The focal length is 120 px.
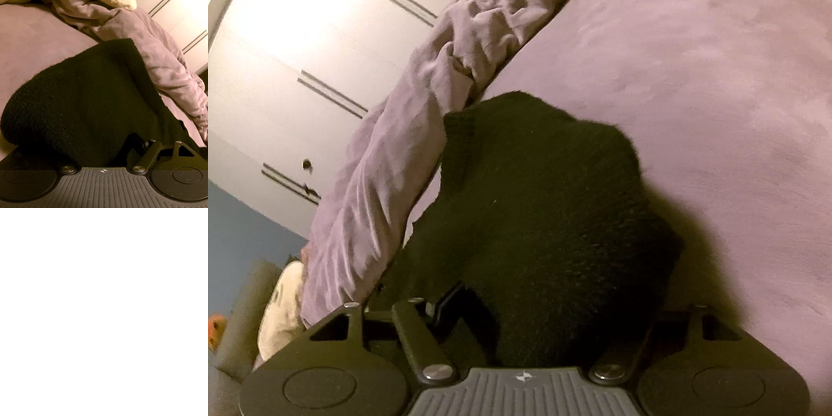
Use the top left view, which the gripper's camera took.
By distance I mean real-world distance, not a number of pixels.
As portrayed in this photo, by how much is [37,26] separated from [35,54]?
120 mm

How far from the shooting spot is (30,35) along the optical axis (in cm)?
18.8

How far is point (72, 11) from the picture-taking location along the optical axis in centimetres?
27.5

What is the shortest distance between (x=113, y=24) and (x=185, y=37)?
6.124 feet

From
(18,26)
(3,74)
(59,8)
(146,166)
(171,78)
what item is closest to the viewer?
(146,166)

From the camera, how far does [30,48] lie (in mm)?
172

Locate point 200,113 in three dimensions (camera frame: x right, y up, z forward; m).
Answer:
(0.504, -0.047, 0.470)

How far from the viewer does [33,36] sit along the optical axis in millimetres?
191

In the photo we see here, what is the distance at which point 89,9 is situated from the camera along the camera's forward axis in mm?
274

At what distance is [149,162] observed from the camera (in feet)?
0.215

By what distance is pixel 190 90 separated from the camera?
16.13 inches

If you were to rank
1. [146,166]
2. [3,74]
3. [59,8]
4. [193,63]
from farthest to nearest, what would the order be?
[193,63] > [59,8] > [3,74] > [146,166]

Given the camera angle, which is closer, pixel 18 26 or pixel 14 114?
pixel 14 114

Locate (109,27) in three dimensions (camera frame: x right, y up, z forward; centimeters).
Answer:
(1.8, 23.0, 30.5)

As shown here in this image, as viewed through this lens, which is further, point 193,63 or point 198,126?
point 193,63

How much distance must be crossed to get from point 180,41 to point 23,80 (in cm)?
212.8

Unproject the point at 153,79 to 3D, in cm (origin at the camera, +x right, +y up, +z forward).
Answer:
(17.7, 8.7, 39.4)

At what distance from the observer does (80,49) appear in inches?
10.36

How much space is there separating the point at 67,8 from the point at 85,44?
151 mm

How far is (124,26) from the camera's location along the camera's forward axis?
0.990 ft

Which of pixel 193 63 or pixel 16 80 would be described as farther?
pixel 193 63
